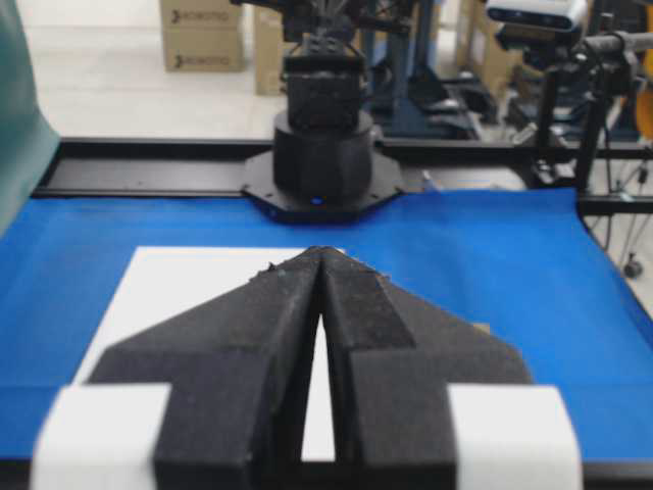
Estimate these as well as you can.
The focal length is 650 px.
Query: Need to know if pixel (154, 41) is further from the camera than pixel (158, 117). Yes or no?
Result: Yes
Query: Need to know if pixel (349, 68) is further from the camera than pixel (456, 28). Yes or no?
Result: No
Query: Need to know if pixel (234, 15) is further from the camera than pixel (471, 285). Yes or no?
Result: Yes
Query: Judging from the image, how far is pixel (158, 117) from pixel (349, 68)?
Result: 269 cm
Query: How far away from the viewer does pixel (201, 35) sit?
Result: 381 cm
